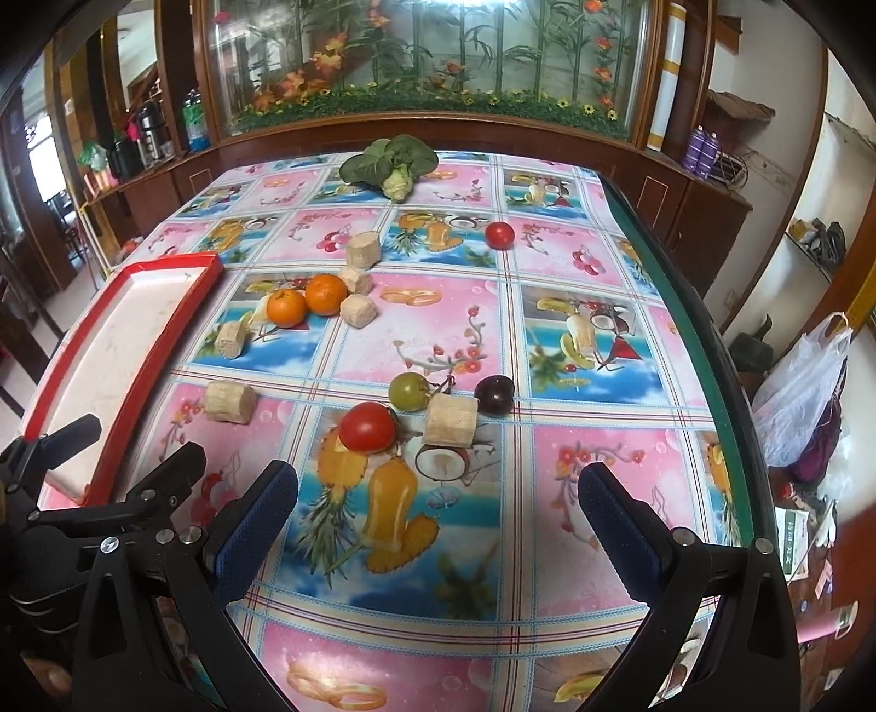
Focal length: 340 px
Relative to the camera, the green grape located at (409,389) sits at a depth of 204 mm.
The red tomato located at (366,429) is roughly 34 mm across.
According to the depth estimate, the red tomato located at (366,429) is 185 mm from the camera.
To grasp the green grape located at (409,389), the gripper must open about 25 mm.
